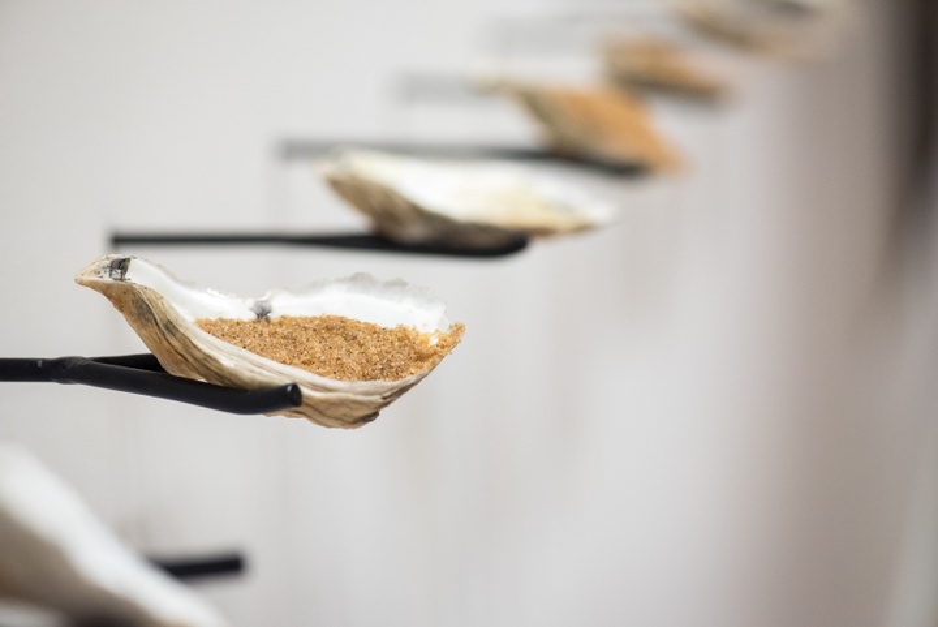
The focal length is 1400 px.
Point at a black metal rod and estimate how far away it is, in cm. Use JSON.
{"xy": [314, 240], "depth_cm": 47.6}
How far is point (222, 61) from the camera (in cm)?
63.5
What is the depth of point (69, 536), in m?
0.38
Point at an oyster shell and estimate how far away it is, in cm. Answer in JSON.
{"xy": [248, 369], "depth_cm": 32.6}
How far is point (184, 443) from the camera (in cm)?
55.5
